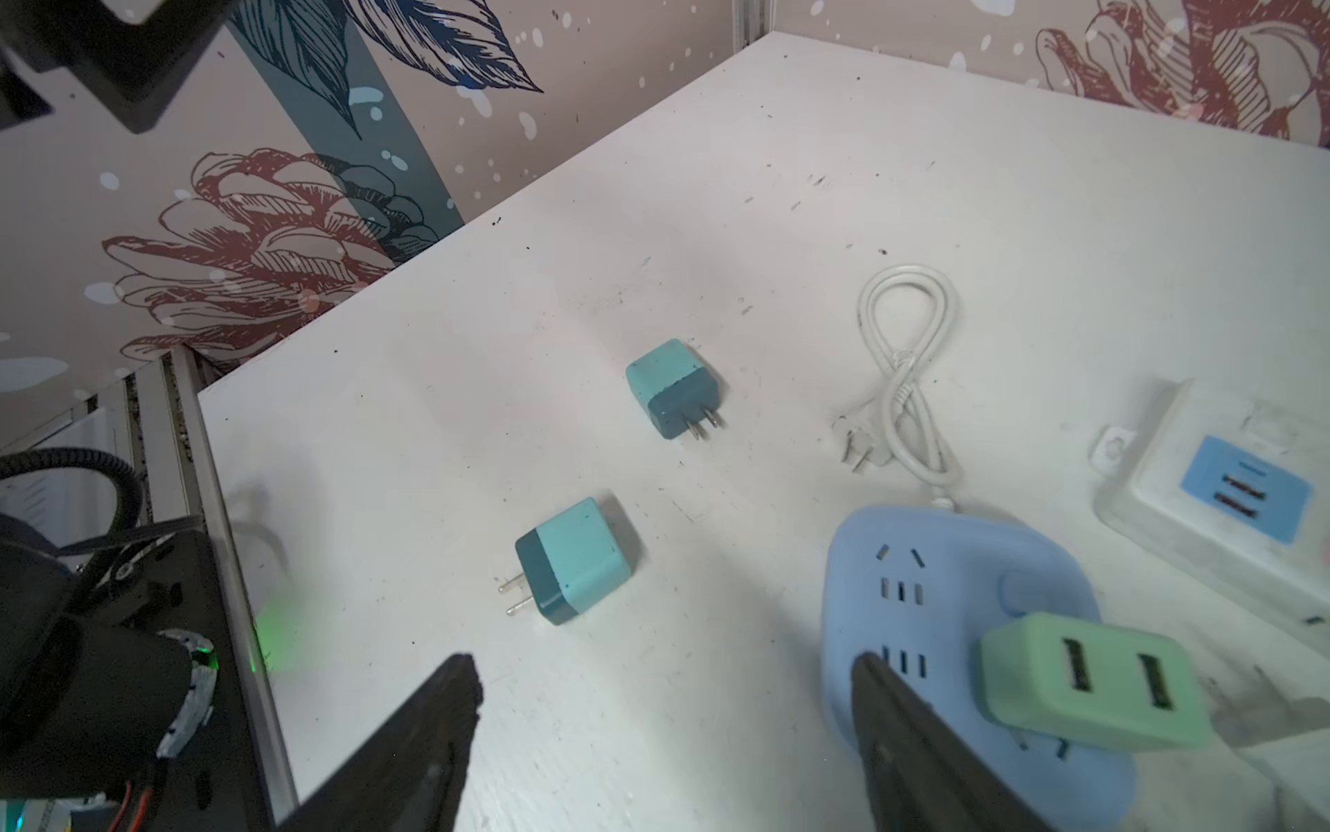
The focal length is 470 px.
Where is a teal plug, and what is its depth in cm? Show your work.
Location: (575, 564)
Endpoints: (535, 528), (582, 612)
Span in pixels = sqrt((582 - 535)^2 + (612 - 528)^2) = 96 px
Physical span ≈ 4.4 cm
Distance = focal length * physical span / span in pixels = 470 * 4.4 / 96 = 21.5 cm
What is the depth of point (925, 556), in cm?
19.5
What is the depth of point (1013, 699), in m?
0.144
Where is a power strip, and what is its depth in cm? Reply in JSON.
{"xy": [1216, 489], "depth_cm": 19.2}
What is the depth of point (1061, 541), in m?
0.218
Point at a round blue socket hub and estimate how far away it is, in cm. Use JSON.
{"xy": [930, 576], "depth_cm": 19.1}
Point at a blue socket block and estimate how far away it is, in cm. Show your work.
Location: (676, 388)
Endpoints: (650, 351), (698, 423)
Span in pixels = sqrt((698 - 650)^2 + (423 - 351)^2) = 87 px
Physical span ≈ 5.0 cm
Distance = focal length * physical span / span in pixels = 470 * 5.0 / 87 = 27.0 cm
